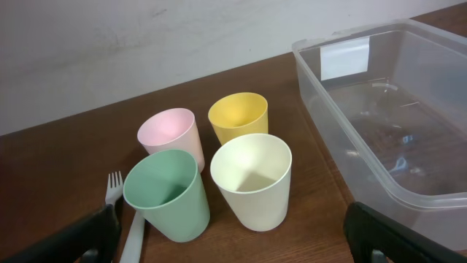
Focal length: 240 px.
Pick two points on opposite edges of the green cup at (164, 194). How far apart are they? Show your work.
Physical size ≈ 9.6 cm
Endpoints: (152, 154), (179, 239)
Size in pixels = sqrt((179 - 152)^2 + (239 - 154)^2) = 89 px
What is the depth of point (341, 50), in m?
0.39
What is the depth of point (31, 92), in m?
0.56
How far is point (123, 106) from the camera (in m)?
0.58
